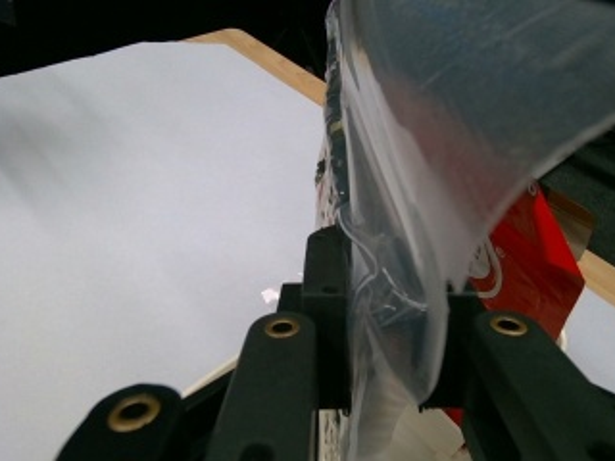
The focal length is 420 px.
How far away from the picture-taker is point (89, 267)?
0.383m

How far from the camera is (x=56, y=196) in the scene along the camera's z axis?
438 mm

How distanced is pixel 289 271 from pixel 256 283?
0.105ft

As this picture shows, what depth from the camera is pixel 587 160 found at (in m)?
1.668

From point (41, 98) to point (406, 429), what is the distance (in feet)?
1.867

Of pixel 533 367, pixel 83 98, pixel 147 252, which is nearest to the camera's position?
pixel 533 367

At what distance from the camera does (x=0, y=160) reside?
18.44 inches

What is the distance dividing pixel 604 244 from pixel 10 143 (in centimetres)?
161.0

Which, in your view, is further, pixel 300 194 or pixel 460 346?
pixel 300 194

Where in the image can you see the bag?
(429, 145)

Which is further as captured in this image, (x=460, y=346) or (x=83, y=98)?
(x=83, y=98)

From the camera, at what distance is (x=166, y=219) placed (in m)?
0.426

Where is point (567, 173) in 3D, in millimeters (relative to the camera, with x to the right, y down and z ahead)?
(1045, -227, 1601)

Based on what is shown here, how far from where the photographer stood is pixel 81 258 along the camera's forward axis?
1.276 feet

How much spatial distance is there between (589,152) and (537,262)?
6.354 feet

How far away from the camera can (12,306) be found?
35.5 centimetres

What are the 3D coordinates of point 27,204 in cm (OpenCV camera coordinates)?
(-27.4, -2.6, 42.8)

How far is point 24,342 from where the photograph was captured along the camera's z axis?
1.097 ft
